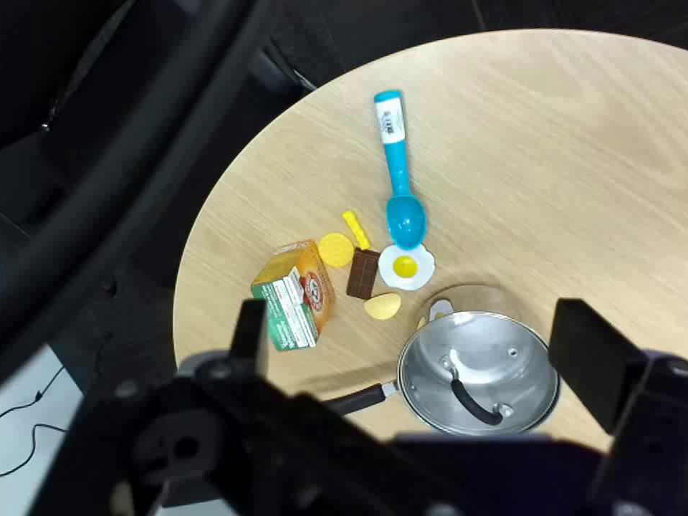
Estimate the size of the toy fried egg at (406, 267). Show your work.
Real size ≈ 6.9 cm
Edge pixels: (378, 267), (434, 267)
Size in the image = 434 - 378 = 56 px
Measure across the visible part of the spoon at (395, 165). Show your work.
Real size ≈ 18.2 cm
Edge pixels: (380, 92), (412, 248)
Size in the image = √((412 - 380)² + (248 - 92)²) = 159 px
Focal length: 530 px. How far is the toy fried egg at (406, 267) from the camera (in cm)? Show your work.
Distance = focal length × real size / size in the image = 530 × 6.9 / 56 = 65.3 cm
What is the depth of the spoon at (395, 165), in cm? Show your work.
Distance = focal length × real size / size in the image = 530 × 18.2 / 159 = 60.7 cm
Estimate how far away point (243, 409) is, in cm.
9.8
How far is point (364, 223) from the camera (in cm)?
65.5
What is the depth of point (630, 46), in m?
0.51
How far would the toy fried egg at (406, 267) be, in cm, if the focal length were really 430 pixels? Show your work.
Distance = focal length × real size / size in the image = 430 × 6.9 / 56 = 53.0 cm
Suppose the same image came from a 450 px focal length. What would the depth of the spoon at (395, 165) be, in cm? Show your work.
Distance = focal length × real size / size in the image = 450 × 18.2 / 159 = 51.5 cm
